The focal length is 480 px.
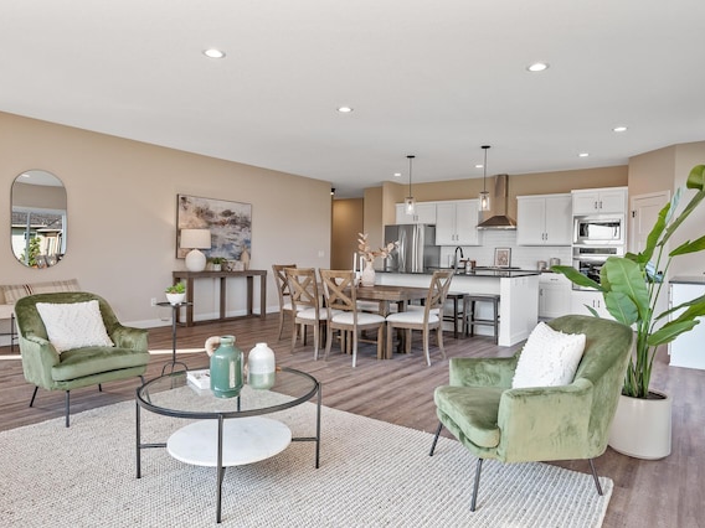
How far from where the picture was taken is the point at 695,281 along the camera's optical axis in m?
4.88

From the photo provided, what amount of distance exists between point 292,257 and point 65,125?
4.41 metres

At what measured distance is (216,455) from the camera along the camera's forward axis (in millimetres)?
2169

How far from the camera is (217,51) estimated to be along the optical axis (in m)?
3.59

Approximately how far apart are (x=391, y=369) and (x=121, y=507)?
2892mm

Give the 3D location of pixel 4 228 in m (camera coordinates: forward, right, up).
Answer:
(5.38, -3.93, 0.40)

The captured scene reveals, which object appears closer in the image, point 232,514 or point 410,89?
point 232,514

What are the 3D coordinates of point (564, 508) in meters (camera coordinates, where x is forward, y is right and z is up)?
(2.12, 0.93, -1.08)

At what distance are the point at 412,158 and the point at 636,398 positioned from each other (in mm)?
5386

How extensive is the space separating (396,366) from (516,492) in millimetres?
2504

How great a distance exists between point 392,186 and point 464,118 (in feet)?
15.4

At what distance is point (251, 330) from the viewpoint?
6.87m

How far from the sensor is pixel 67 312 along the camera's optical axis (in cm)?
345

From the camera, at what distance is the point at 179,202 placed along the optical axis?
717 cm

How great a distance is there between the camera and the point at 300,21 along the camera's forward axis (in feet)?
10.2

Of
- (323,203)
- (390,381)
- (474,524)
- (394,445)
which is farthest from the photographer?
(323,203)

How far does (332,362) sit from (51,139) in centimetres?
432

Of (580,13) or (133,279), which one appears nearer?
(580,13)

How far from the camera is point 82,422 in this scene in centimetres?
303

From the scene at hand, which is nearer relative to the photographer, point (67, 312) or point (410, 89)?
point (67, 312)

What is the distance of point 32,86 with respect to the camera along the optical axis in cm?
440

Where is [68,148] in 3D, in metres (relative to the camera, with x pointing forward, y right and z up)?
(5.89, -3.50, 1.43)

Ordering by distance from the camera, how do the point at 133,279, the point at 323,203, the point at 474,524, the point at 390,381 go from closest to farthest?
the point at 474,524 < the point at 390,381 < the point at 133,279 < the point at 323,203
